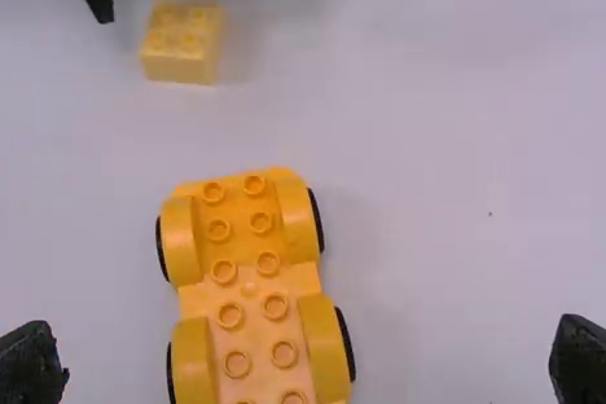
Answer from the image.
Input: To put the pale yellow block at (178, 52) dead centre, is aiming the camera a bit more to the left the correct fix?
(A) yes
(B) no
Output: (A)
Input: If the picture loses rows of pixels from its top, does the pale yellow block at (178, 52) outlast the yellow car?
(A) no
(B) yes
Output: (A)
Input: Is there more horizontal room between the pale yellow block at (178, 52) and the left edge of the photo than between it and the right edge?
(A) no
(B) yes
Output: (A)
